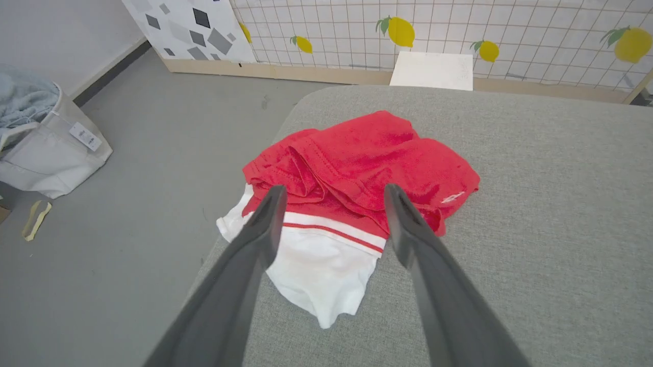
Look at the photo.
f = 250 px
### How much further from the lens than the bag tag @ (x=85, y=136) is the spot at (x=167, y=55)? Reply in plain English.
by 26.7 cm

### What is the distance between the spot at (x=363, y=192) and the spot at (x=72, y=270), measured point to point? Reply in plain English.
About 99.5 cm, straight-line.

### Report the point-to-point distance between the bag tag @ (x=85, y=136) and the garment @ (x=357, y=153). Reply in plain English.
Straight line: 110.9 cm.

### Report the depth value at the garment @ (x=357, y=153). Reply in plain English.
It's 22.8 cm away.

### Need depth of the spot at (x=582, y=16) from the camera. Reply in plain English.
The depth is 56.1 cm.

### Who's closer to the camera, the spot at (x=363, y=192) or the spot at (x=72, y=270)? Reply in plain English.
the spot at (x=363, y=192)

### Can you tell how far the spot at (x=200, y=168) is from the camera? Reply in plain English.
Estimated at 85.8 cm.

### What's the distance to the spot at (x=583, y=264) from the camera position? Reply in plain English.
I'd say 18.9 cm.

